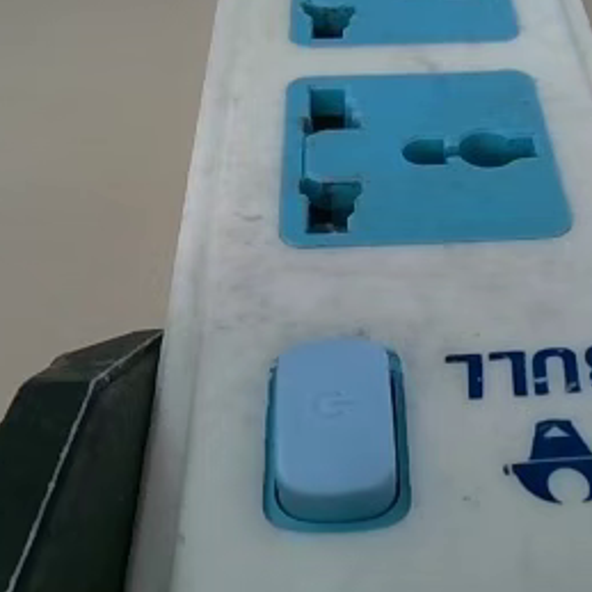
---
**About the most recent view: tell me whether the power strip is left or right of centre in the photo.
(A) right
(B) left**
(A)

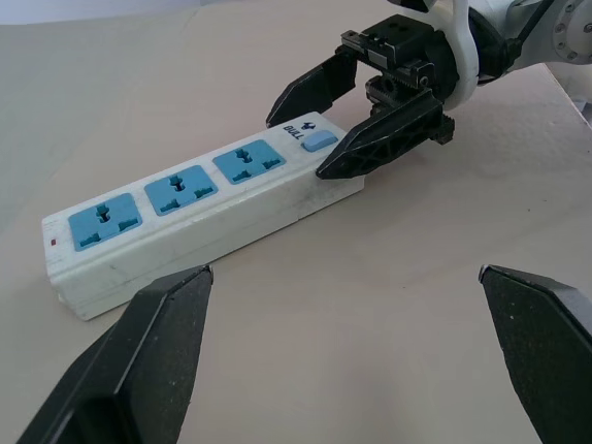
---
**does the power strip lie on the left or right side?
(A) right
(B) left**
(B)

